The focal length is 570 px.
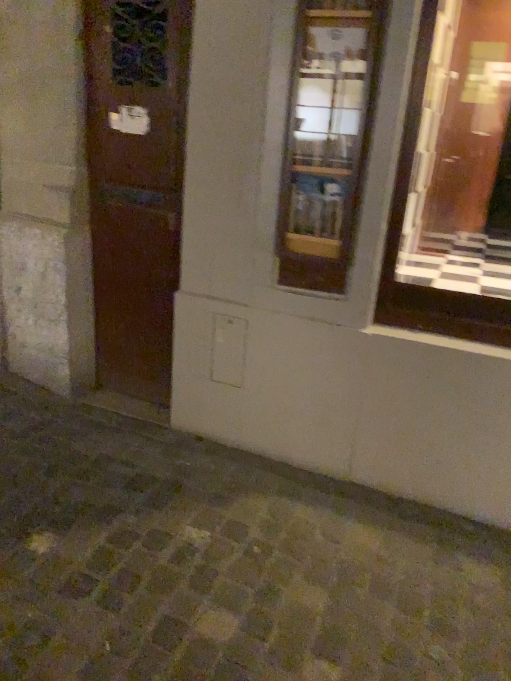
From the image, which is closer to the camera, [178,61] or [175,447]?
[178,61]

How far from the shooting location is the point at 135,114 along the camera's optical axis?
2273mm

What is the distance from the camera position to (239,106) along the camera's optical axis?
1978 millimetres

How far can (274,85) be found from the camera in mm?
1902

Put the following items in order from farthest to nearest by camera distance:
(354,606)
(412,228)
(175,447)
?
(412,228) > (175,447) > (354,606)

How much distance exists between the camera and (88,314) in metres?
2.66

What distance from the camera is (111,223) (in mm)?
2492

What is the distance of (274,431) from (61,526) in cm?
86

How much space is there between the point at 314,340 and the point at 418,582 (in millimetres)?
872

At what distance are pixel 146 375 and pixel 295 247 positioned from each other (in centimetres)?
103

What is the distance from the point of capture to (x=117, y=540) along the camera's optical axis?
182 cm

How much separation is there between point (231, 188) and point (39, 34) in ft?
3.50

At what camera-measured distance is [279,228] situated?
2.04 meters

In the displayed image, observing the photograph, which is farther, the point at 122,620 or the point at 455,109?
the point at 455,109

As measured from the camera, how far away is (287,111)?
74.9 inches

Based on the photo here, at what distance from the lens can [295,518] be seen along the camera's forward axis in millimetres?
1995

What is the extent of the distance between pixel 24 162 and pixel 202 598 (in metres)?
1.99

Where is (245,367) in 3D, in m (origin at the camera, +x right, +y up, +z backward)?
(-0.04, -0.14, -2.24)

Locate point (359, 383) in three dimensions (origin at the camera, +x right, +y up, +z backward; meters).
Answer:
(0.39, -0.18, -2.08)

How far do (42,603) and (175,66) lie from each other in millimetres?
1882

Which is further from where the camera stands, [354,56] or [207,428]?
[207,428]

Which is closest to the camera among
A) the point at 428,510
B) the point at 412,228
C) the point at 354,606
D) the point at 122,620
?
the point at 122,620

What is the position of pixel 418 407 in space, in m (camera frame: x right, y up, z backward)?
(0.59, -0.27, -2.03)
